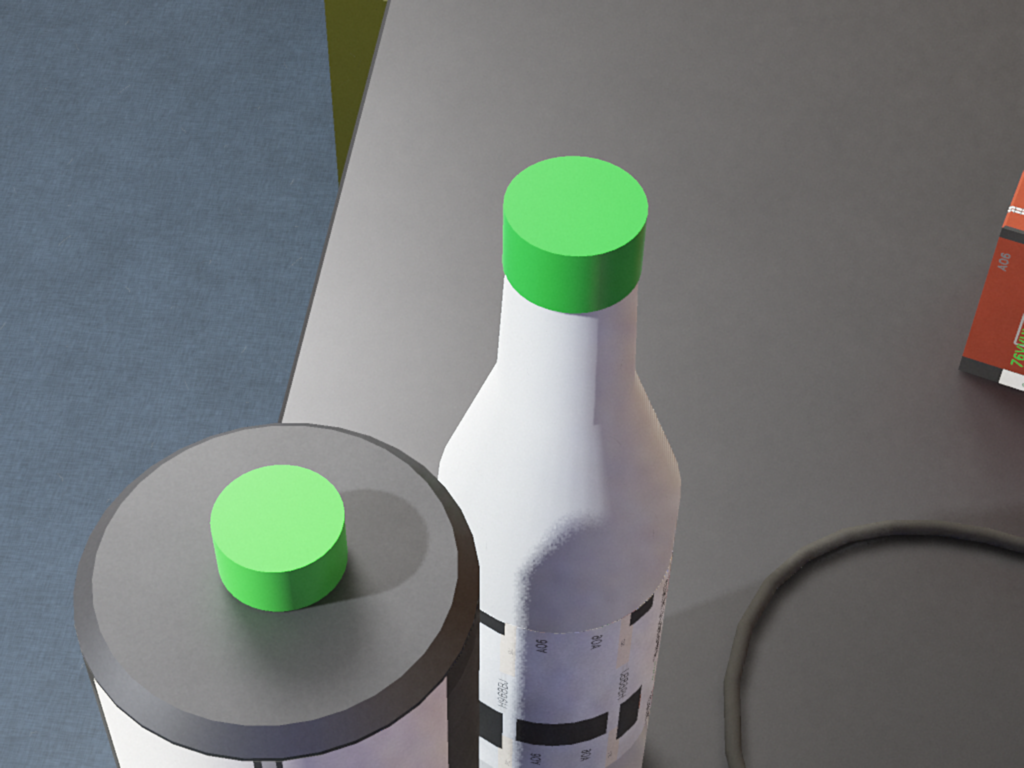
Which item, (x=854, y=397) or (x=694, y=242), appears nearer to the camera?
(x=854, y=397)

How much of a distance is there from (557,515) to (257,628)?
4.46 inches

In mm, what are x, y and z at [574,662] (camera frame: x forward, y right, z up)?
(451, 16, -70)

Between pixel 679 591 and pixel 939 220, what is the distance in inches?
8.25

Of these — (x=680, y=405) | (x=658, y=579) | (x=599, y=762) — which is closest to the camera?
(x=658, y=579)

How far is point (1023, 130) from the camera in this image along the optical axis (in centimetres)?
74.0

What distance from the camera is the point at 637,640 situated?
0.459 metres

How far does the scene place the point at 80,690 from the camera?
1.504m

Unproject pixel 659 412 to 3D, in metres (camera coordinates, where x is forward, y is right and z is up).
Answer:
(0.637, 0.052, -0.010)

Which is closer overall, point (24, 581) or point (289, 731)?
point (289, 731)

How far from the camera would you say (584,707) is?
469 millimetres

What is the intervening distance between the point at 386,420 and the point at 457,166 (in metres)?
0.135

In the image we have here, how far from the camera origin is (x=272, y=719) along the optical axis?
0.998 ft

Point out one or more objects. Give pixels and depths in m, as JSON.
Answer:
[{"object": "bottle", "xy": [567, 481], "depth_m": 0.409}]

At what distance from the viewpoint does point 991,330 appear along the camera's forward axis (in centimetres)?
63.2

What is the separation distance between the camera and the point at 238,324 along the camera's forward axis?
5.838 feet

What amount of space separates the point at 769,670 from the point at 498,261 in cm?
20.1

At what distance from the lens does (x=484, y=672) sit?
46.6 cm
